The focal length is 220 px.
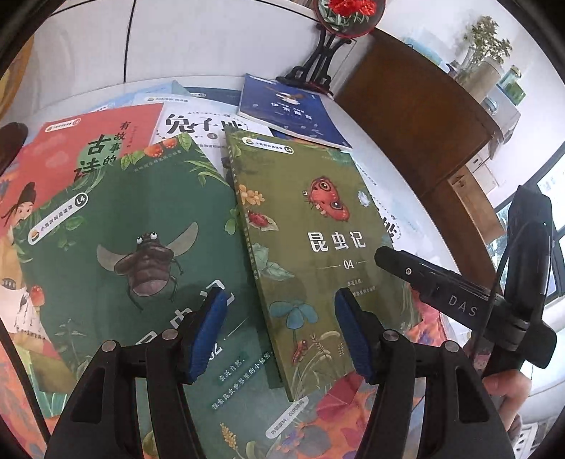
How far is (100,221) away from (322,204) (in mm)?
176

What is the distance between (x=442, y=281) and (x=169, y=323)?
0.521 feet

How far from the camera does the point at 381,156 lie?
0.398 meters

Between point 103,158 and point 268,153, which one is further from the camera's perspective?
point 268,153

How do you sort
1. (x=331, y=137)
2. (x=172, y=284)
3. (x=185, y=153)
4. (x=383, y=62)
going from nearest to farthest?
(x=172, y=284) < (x=185, y=153) < (x=331, y=137) < (x=383, y=62)

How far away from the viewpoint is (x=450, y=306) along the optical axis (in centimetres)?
9.5

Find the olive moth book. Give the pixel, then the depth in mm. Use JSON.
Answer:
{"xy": [317, 247], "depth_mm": 166}

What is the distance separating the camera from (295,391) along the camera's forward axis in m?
0.097

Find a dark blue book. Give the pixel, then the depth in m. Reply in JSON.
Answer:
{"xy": [287, 110], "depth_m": 0.309}

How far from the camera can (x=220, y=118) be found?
0.213m

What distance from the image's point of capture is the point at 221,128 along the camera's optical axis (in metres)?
0.204

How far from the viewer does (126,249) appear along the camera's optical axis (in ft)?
0.347

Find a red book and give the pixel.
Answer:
(82, 145)

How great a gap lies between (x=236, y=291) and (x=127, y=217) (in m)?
0.083

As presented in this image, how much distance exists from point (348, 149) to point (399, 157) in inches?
9.50

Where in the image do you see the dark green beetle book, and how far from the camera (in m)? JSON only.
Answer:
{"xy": [137, 247], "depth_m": 0.110}

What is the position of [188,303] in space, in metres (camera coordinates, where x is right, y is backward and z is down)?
(-0.054, -0.113, 0.042)

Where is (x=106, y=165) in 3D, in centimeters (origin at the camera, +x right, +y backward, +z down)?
(-12.5, -11.5, -4.6)

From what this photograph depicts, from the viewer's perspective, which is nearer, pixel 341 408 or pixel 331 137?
pixel 341 408

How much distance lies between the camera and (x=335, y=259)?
0.169 m

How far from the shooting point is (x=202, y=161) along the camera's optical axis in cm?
15.6
